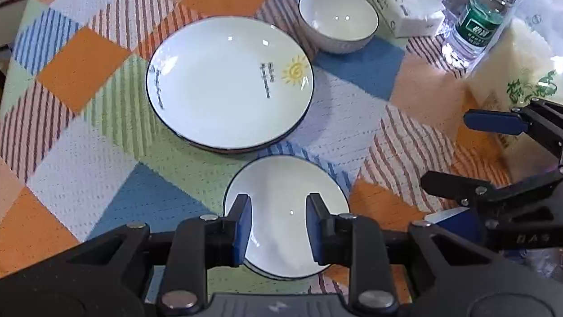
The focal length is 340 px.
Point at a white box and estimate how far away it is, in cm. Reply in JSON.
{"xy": [412, 9], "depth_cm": 49.6}
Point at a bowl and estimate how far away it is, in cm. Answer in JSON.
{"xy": [339, 19], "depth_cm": 49.4}
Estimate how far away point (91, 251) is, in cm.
7.5
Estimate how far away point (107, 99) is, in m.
0.421
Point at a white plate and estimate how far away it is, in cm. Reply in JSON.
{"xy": [230, 82], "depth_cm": 42.5}
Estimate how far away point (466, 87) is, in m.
0.489
